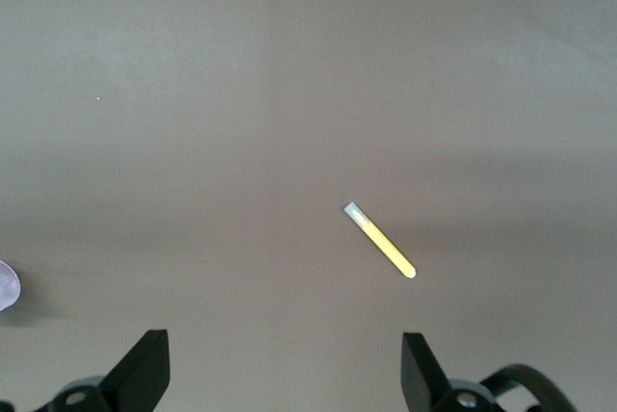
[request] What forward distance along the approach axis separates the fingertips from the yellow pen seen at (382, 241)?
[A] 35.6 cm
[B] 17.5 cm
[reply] A
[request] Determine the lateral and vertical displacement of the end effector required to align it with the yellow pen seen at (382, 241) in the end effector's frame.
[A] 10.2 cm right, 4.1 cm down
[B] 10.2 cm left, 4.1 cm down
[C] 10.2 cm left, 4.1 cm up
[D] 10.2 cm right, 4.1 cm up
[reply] A
